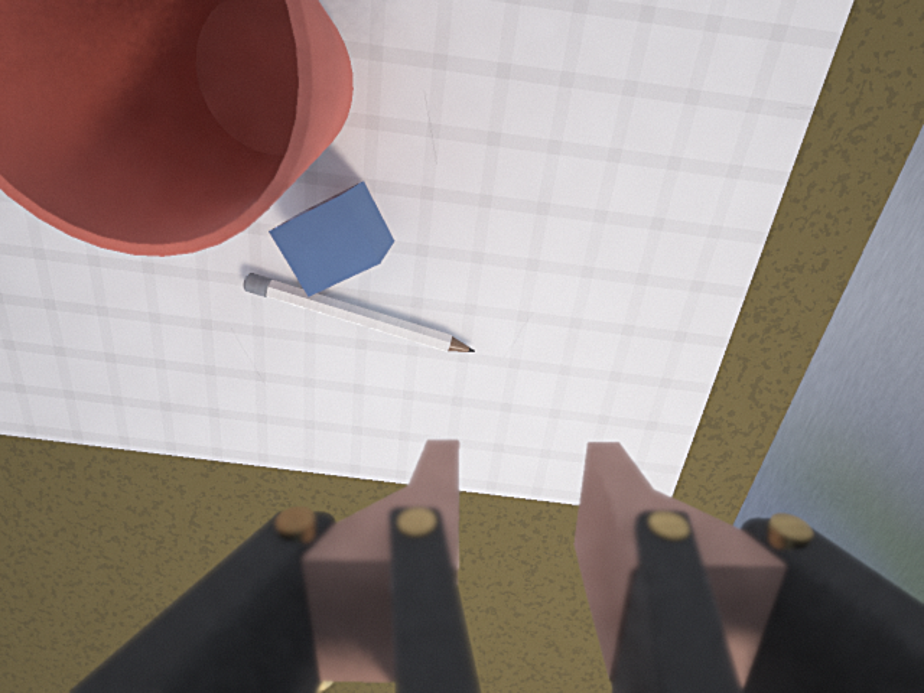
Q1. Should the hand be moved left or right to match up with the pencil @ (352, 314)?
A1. Left, as far as I can tell.

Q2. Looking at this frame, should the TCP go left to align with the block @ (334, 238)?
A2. yes

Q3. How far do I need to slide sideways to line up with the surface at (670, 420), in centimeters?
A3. Approximately 9.2 centimeters right.

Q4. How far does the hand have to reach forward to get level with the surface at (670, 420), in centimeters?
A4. Approx. 15.1 centimeters.

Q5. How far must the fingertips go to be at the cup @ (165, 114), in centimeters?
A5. My estimate: 18.0 centimeters.

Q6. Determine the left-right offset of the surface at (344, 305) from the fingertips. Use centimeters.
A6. Just about 6.4 centimeters left.

